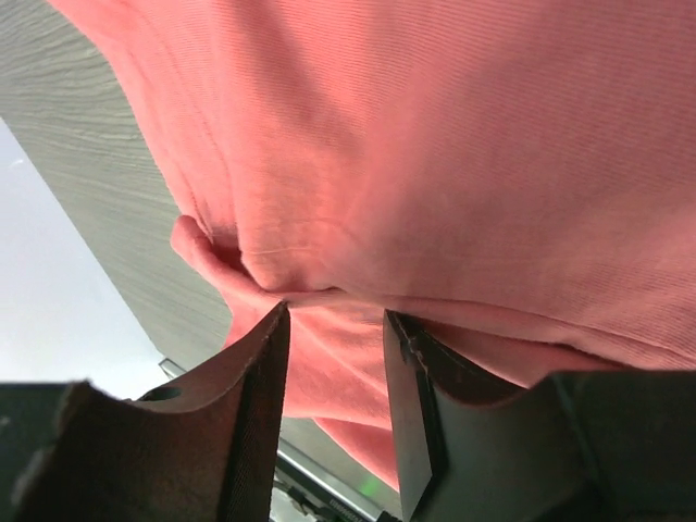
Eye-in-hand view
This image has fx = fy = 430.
Input: Calculate the distance from pixel (665, 181) to pixel (150, 300).
1: 18.6 centimetres
2: 38.9 centimetres
3: 81.4 centimetres
Output: 2
Input: What is the distance between the camera and pixel (25, 81)?
1: 26.3 centimetres
2: 270.8 centimetres
3: 57.2 centimetres
4: 124.5 centimetres
Output: 1
Input: Let me check the distance from pixel (296, 431) to pixel (473, 339).
1: 48.0 centimetres
2: 67.5 centimetres
3: 34.1 centimetres
4: 24.2 centimetres
Output: 4
Input: Which sits further from the lens, pixel (473, 339) or pixel (296, 431)?
1: pixel (473, 339)
2: pixel (296, 431)
Output: 2
Input: Looking at this photo, is pixel (665, 181) farther from the camera than pixel (215, 35)?
1: No
2: Yes
Output: 1
